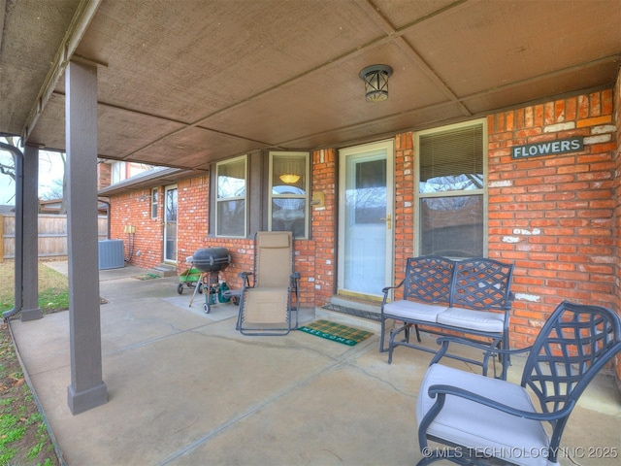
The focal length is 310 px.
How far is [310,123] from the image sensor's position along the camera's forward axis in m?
3.53

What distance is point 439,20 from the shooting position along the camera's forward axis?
70.1 inches

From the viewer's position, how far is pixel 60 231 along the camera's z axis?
39.2ft

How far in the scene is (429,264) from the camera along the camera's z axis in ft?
10.8

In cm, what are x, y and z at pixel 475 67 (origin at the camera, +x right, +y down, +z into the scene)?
(123, -123, 228)

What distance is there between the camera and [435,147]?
352 centimetres

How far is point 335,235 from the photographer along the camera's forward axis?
172 inches

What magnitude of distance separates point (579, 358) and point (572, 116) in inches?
91.7

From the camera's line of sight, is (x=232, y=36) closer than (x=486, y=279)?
Yes

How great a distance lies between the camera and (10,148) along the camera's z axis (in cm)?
390

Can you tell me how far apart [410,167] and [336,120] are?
1041mm

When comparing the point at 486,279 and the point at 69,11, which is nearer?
the point at 69,11

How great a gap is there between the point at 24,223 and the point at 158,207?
15.0 ft

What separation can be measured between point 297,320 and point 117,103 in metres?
3.00

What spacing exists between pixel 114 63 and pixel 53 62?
0.57 metres

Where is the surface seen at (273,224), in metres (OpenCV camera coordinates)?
(-0.58, -0.13, 4.78)

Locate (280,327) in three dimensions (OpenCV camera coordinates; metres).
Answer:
(-0.37, 1.18, 3.82)

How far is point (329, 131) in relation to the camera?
3.79 metres

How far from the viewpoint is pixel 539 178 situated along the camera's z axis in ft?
9.21

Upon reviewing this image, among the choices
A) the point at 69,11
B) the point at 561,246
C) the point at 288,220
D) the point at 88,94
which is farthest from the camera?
the point at 288,220

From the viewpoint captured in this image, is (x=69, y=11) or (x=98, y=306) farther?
(x=98, y=306)

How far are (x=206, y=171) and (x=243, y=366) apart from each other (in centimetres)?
470

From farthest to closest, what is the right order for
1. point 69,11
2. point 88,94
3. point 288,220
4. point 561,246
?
1. point 288,220
2. point 561,246
3. point 88,94
4. point 69,11
